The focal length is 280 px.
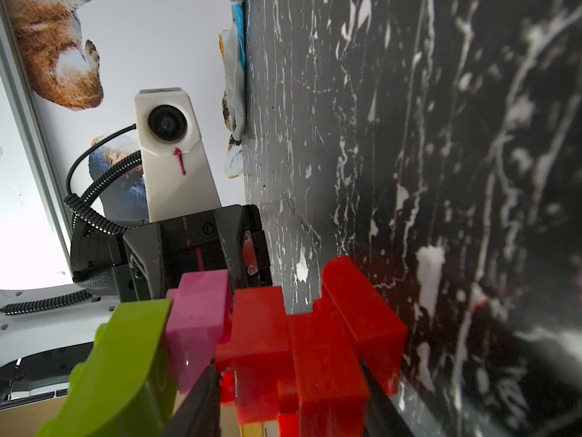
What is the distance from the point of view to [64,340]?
255 mm

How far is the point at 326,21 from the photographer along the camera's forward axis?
0.418ft

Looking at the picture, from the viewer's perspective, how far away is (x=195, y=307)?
100 millimetres

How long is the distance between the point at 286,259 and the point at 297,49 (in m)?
0.161

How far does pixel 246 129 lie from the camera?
0.445 meters

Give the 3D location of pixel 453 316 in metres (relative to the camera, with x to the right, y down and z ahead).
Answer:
(0.042, 0.024, 0.072)

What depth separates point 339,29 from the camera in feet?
0.380

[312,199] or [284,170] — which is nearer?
[312,199]

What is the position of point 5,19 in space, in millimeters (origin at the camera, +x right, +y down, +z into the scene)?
(-507, -329, 504)

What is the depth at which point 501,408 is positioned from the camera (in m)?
0.061

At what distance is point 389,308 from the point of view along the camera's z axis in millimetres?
98

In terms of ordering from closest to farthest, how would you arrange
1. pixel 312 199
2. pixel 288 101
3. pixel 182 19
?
pixel 312 199, pixel 288 101, pixel 182 19

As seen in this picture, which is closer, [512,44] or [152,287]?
[512,44]

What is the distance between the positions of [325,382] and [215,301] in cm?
4.8

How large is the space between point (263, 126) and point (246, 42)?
12.0 centimetres

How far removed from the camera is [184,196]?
7.23 inches

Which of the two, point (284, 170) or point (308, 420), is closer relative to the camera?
point (308, 420)

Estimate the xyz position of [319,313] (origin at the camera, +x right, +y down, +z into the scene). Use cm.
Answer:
(1.0, 3.1, 9.7)

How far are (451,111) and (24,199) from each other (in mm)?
793

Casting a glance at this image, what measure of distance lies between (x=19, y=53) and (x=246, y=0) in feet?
1.662

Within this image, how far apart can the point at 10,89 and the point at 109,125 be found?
0.517 ft

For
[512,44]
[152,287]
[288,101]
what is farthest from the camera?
[288,101]

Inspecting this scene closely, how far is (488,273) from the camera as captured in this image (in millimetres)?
61
